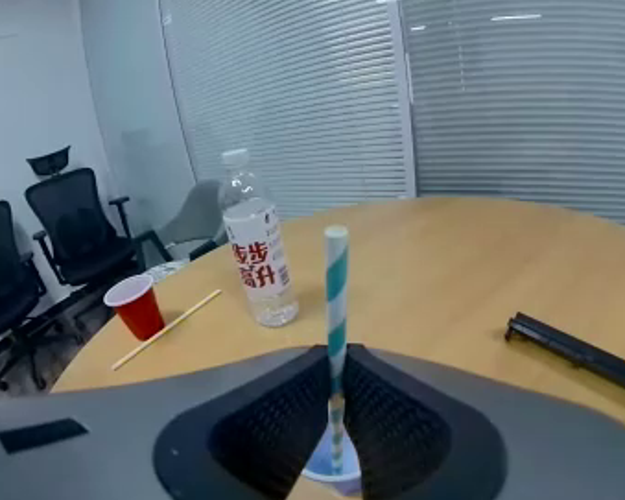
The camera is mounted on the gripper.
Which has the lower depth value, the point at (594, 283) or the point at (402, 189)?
The point at (594, 283).
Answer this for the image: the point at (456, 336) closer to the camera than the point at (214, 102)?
Yes.
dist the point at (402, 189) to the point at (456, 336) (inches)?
About 26.4 inches.
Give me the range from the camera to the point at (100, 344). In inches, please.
About 15.4 inches.
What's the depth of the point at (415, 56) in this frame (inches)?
About 25.6 inches.
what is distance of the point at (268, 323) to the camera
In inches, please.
About 14.9 inches.
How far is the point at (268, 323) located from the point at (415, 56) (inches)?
About 31.3 inches.
